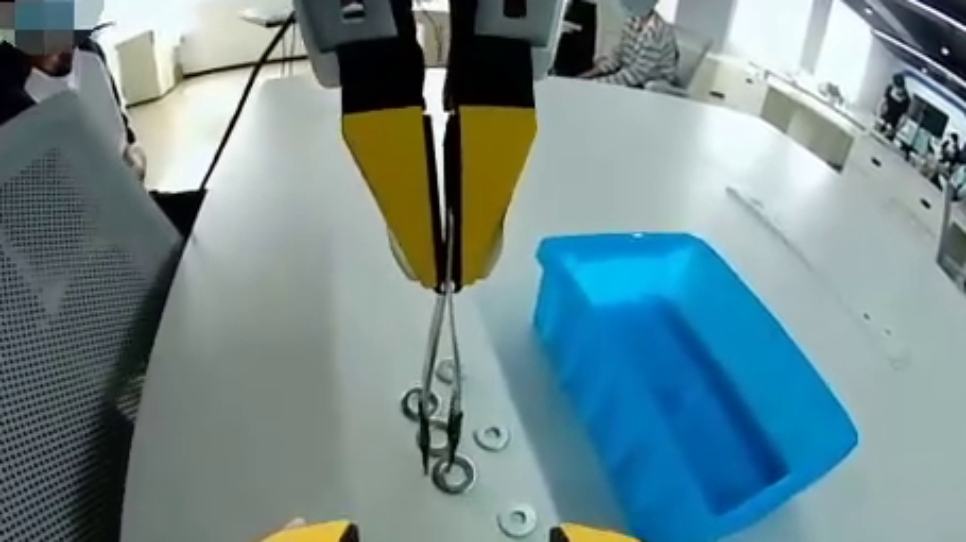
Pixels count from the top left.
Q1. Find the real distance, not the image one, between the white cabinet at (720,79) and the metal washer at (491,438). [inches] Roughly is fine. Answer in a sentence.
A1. Taking depth into account, the white cabinet at (720,79) and the metal washer at (491,438) are 152in apart.

